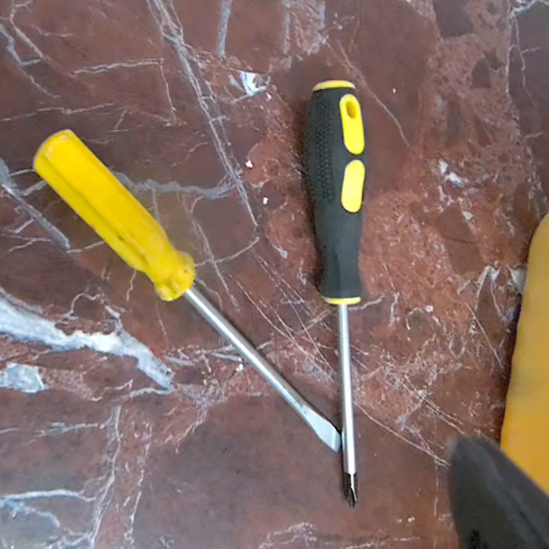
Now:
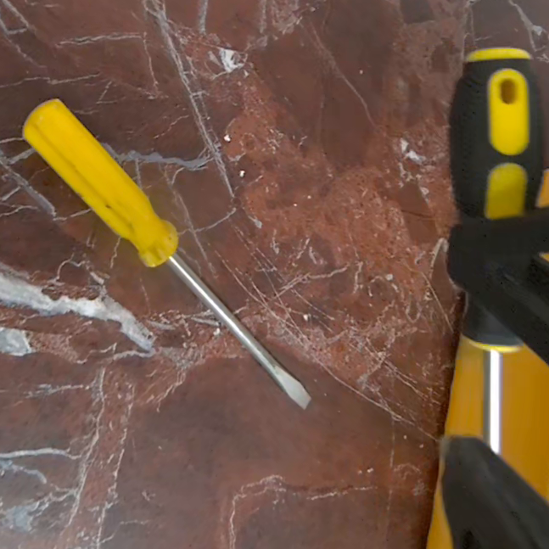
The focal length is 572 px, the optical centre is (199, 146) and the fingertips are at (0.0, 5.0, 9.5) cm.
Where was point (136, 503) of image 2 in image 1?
out of view
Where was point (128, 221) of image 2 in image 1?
[142, 254]
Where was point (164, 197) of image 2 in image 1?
[182, 227]
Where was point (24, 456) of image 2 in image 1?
[36, 497]
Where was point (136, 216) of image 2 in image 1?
[150, 249]
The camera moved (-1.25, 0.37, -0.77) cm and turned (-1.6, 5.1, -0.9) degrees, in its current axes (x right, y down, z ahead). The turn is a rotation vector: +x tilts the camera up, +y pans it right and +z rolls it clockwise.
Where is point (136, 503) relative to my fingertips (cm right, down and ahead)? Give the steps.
In image 1: out of view, so can't triangulate
Depth by eye: about 20.4 cm
Right of the camera: about -2.3 cm
Down from the camera: about 11.9 cm
From the fingertips = (right, down, depth) - fingertips = (-2.3, 11.9, 20.4) - (0.0, 5.0, 9.5) = (-2.3, 6.9, 10.9) cm
Would the fingertips close on that exact spot? no
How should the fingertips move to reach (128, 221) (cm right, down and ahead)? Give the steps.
In image 1: (142, 254)
Lens distortion: small
Without the rotation = (142, 254) rotated by (1.6, -5.1, 0.9) degrees = (89, 238)
Shift in x = 89 - 128 = -39 px
Pixels from centre = 89 - 199 = -110 px
Depth = (focal length * move right - pixels from centre * move ahead) / shift = (572 * (-1.25) - (-110) * (-0.77)) / (-39) = (-715 - 84.7) / (-39) = -799.7 / (-39) = 20.5 cm
Right of the camera: about -2.6 cm
Down from the camera: about 2.5 cm
From the fingertips = (right, down, depth) - fingertips = (-2.6, 2.5, 20.5) - (0.0, 5.0, 9.5) = (-2.6, -2.5, 11.0) cm
Would the fingertips close on that exact spot? no
